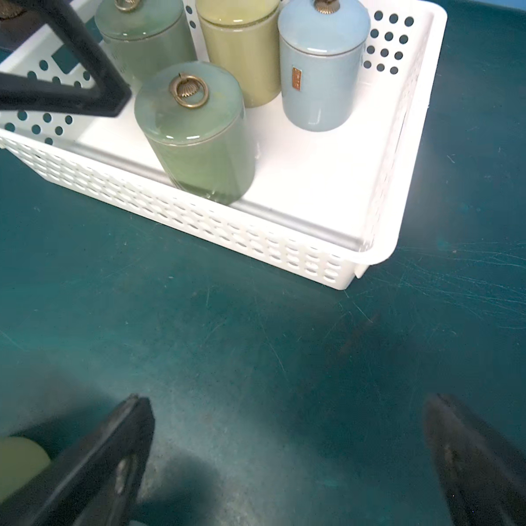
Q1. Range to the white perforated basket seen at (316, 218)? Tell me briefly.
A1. About 27.9 centimeters.

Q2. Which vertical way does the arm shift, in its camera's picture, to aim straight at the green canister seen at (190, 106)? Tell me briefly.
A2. In the picture, up.

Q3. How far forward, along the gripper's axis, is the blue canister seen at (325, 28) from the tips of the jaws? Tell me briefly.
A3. Approximately 23.4 centimeters.

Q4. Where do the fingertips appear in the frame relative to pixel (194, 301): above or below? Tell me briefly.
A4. The fingertips appear below pixel (194, 301) in the frame.

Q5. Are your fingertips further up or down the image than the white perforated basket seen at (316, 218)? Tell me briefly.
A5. In the image, the fingertips appear further down.

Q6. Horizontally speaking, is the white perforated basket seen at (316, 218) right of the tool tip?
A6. Yes

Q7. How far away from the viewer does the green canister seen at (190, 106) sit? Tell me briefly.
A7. Maybe 21.0 centimeters.

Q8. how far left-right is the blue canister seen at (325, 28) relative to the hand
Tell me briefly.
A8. 3.3 centimeters to the right or so.

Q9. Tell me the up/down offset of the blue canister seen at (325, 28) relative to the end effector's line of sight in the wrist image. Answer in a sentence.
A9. I'd say 13.3 centimeters up.

